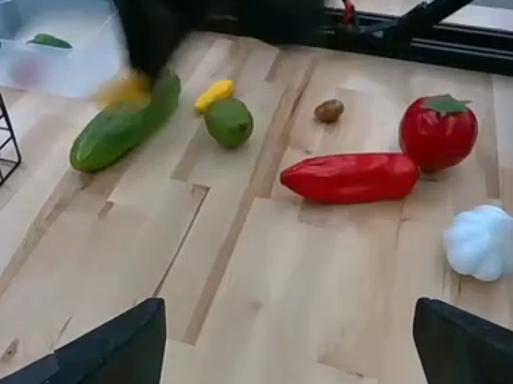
If I crop a thin strip at a time from the left side, which of the red pepper at (354, 177) or the cucumber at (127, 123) stays in the picture longer?
The red pepper
If the photo were rotated 180 degrees, would the cucumber be to the right or left of the red pepper at (354, 177)?
Right
Suppose the green leaf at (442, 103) gets bumped rightward in the photo. Does that move it toward the centre?
No
If the green leaf were dragged vertically to the bottom of the photo, would the bottom-right quarter contain it?
Yes
If the photo were read like a map with north at the top, which of the green leaf or the red pepper at (354, 177) would be further north?
The green leaf
If a printer prints this photo starting from its top edge, which of the green leaf or the red pepper at (354, 177) gets printed first?
The green leaf
